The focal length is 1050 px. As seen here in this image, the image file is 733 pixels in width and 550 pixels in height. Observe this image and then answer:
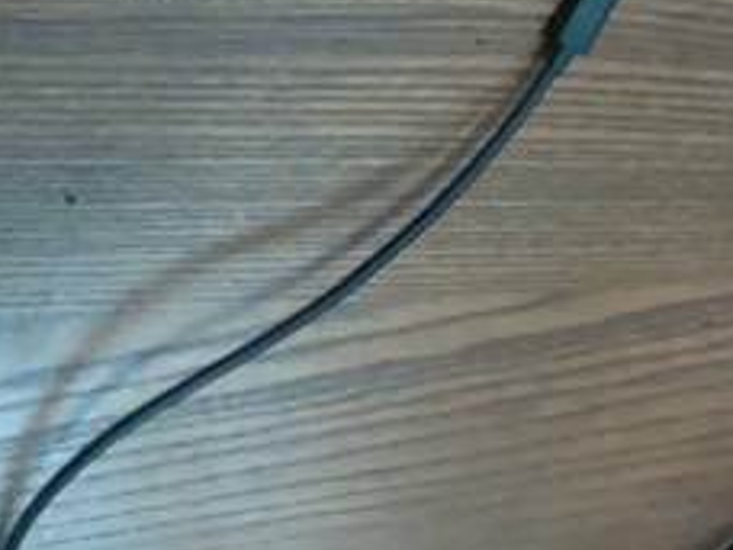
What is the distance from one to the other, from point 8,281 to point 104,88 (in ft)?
0.213

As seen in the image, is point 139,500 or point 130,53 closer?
point 130,53

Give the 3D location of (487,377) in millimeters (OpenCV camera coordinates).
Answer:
(38, 34, 361)

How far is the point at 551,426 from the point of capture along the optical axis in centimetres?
37.8

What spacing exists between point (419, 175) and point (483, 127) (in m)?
0.024

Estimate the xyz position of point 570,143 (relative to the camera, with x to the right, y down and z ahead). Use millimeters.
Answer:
(60, -41, 331)

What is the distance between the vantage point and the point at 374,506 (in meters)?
0.372

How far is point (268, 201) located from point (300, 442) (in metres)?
0.088

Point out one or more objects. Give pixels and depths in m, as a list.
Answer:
- thin black charger (290, 323): 0.328 m

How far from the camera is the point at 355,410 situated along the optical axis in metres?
0.351

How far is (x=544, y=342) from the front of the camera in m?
0.361

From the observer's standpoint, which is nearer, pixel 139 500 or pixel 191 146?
pixel 191 146

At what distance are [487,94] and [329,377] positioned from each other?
4.03 inches

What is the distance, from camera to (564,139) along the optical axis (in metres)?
0.329

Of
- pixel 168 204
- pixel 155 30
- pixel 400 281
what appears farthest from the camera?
pixel 400 281

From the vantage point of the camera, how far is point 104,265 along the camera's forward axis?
303 millimetres

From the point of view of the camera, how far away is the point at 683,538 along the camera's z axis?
16.56 inches

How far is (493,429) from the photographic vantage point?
37.2 centimetres
